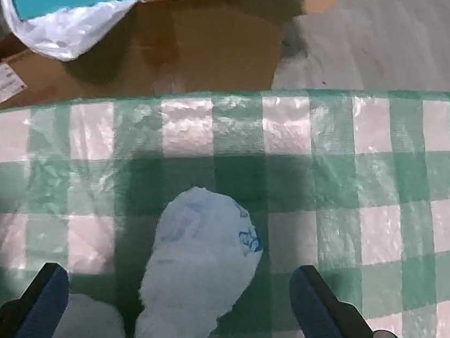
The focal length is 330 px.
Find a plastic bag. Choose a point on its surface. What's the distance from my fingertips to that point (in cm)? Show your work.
Where the fingertips would meet: at (182, 274), depth ~ 12.9 cm
Plastic bag: at (206, 256), depth ~ 14.8 cm
Forward = object depth - fingertip depth = 14.8 - 12.9 = 1.9 cm
Right of the fingertips ~ 1.1 cm
Down from the fingertips ~ -0.3 cm
Straight-line distance = sqrt(forward**2 + right**2 + down**2) = sqrt(1.9**2 + 1.1**2 + (-0.3)**2) = 2.2 cm
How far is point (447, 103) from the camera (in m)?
0.18
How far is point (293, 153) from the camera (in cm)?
18.9
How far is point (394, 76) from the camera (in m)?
0.62
